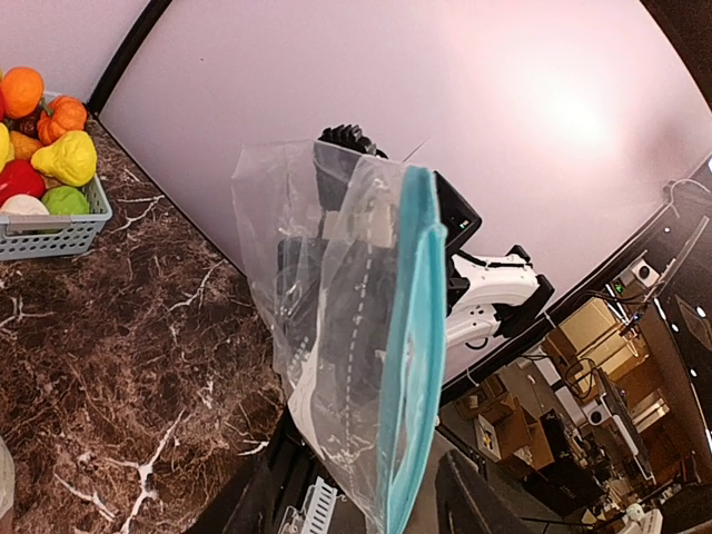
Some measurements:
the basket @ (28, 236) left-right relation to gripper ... left
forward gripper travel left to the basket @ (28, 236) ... 9.7 inches
